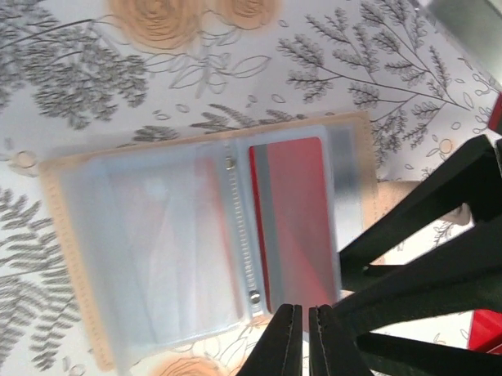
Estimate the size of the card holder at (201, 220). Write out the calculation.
Physical size: about 16.0 cm
Edge pixels: (68, 269), (375, 216)
Apparent size = sqrt((375 - 68)^2 + (269 - 216)^2) = 312 px
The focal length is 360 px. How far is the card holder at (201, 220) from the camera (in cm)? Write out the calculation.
Distance from the camera = focal length * physical size / apparent size = 360 * 16.0 / 312 = 18.5 cm
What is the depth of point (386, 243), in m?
0.138
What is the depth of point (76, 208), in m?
0.161
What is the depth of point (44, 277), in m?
0.164
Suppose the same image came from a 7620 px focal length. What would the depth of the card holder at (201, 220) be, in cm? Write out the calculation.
Distance from the camera = focal length * physical size / apparent size = 7620 * 16.0 / 312 = 390.8 cm
